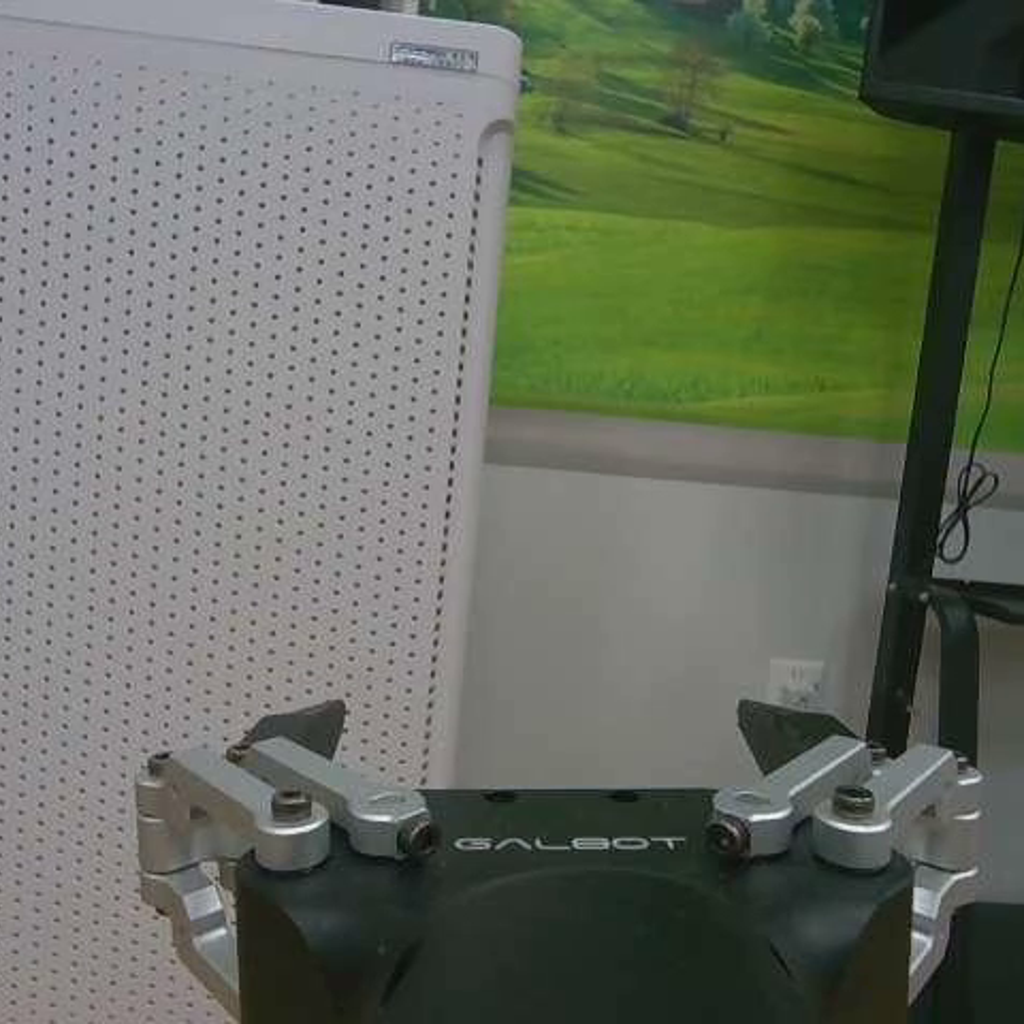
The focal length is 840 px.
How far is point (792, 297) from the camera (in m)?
1.233
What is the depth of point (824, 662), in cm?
129.1
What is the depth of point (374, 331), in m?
0.701
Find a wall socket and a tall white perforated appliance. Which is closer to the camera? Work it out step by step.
Wall socket: at (798, 683), depth ≈ 127.9 cm
Tall white perforated appliance: at (158, 257), depth ≈ 68.7 cm
Compare the depths: 68.7 < 127.9
Answer: tall white perforated appliance
